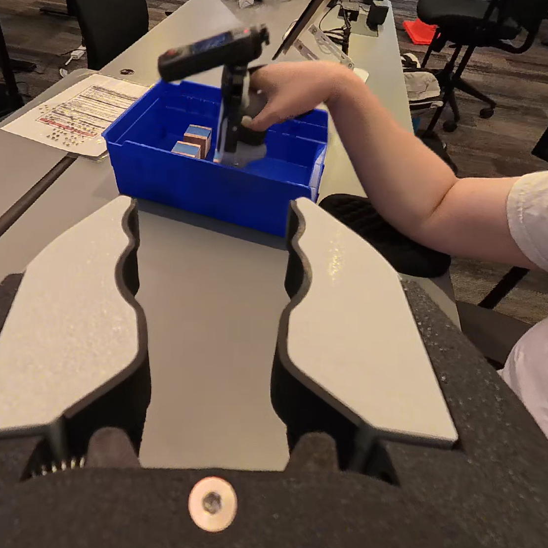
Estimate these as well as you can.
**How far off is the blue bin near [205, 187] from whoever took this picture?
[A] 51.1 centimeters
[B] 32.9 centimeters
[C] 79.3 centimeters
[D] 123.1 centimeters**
A

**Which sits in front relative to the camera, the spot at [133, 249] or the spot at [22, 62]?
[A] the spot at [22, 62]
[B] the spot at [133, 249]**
B

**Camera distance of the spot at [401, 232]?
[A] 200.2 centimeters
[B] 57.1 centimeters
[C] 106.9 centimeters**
B

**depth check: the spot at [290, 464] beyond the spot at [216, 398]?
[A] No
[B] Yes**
A

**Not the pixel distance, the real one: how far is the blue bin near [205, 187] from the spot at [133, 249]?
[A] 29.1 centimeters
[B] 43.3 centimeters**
B

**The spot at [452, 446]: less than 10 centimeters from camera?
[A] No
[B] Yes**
B

